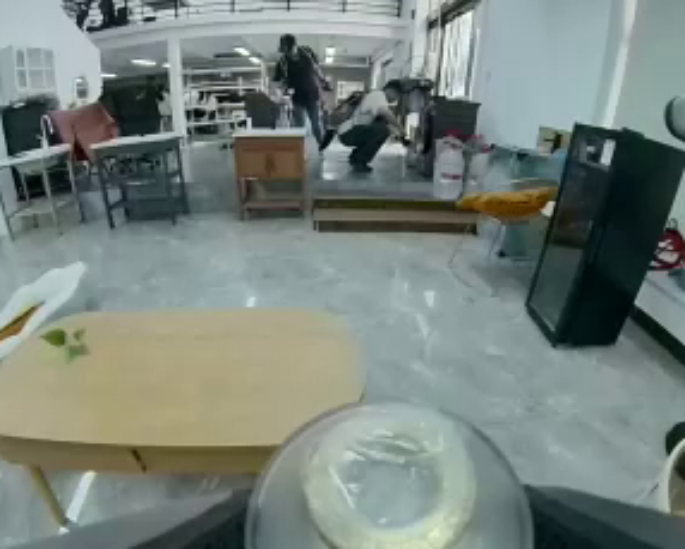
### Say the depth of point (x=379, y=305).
about 208.5 centimetres

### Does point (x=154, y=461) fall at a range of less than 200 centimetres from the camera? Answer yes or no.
yes

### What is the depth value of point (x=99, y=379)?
about 80.5 centimetres

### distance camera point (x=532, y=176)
about 250.6 centimetres

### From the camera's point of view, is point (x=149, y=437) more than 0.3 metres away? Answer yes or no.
yes

